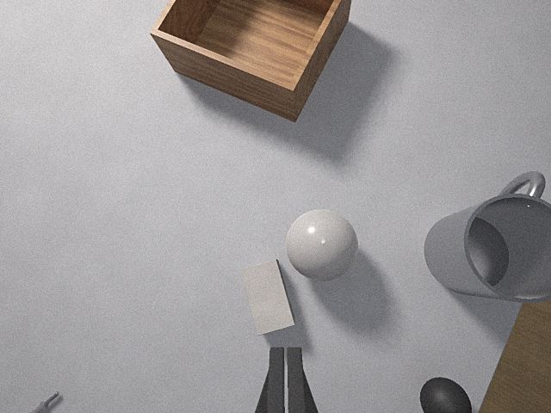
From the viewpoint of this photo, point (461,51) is 14 inches away.
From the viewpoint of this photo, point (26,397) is 13 inches away.
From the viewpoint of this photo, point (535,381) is 40 inches away.
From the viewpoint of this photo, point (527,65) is 14 inches away.
